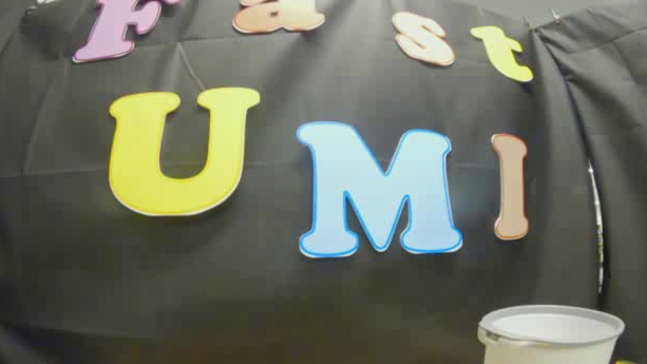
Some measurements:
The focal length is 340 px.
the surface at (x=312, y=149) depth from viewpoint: 0.687 m.
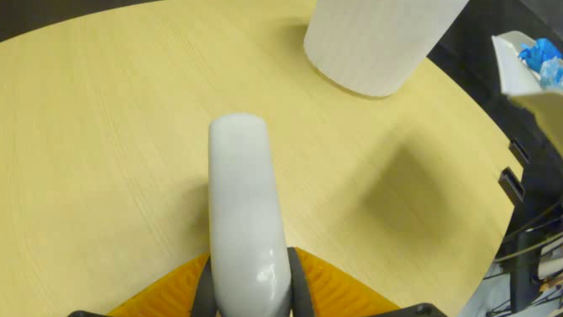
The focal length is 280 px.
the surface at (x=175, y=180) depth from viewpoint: 0.226 m.
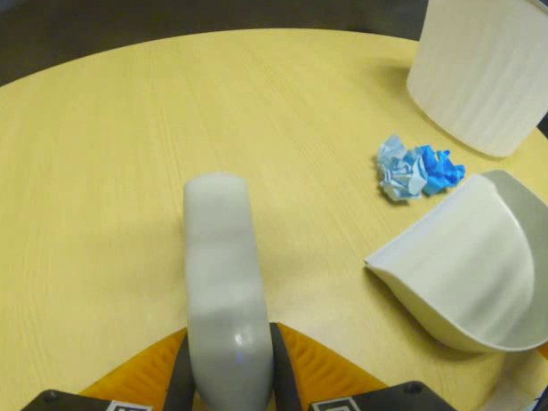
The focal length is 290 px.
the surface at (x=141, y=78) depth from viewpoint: 0.301 m.
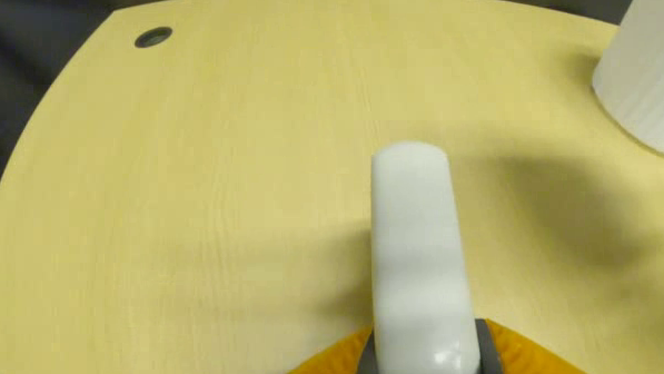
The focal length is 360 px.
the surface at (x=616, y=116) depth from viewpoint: 0.295 m.
